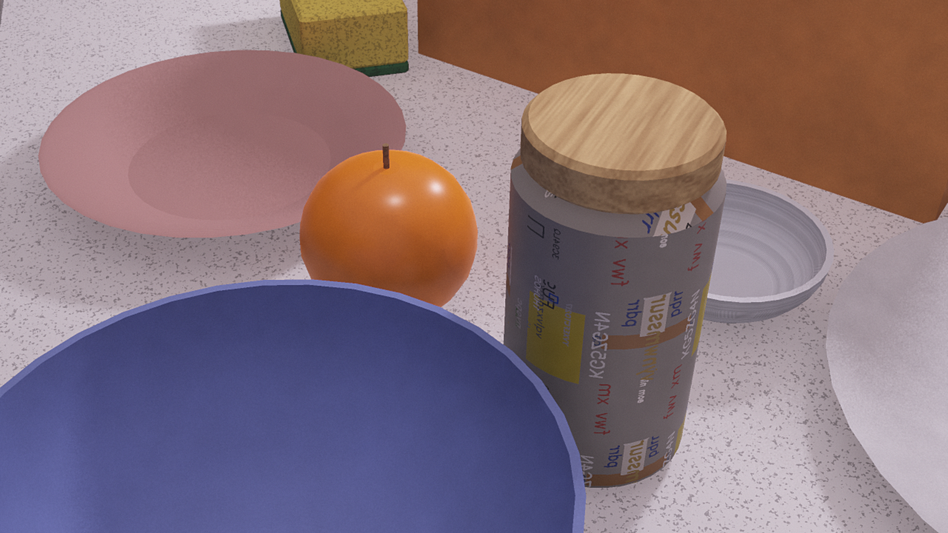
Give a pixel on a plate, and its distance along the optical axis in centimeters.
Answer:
(214, 141), 57.6 centimeters

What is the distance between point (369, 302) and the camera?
384 mm

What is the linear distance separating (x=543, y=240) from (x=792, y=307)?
15.7 centimetres

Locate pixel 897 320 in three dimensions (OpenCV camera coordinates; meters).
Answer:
(0.171, 0.022, 0.460)

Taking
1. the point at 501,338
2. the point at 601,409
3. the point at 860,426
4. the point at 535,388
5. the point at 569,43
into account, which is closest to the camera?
the point at 535,388

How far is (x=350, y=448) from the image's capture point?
1.291 feet

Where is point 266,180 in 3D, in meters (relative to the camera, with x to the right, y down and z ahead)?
(-0.100, -0.041, 0.548)

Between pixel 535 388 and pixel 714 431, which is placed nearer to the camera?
pixel 535 388

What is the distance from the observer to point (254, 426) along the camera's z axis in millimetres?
394

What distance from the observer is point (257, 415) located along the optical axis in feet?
1.296

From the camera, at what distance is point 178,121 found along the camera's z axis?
590 millimetres

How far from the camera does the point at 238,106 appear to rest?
1.973 feet

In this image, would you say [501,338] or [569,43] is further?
[569,43]

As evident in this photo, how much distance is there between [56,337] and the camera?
0.462 metres

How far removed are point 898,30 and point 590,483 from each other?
0.824 feet

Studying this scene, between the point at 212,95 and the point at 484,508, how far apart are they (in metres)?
0.325

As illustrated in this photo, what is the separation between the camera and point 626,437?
1.250 feet
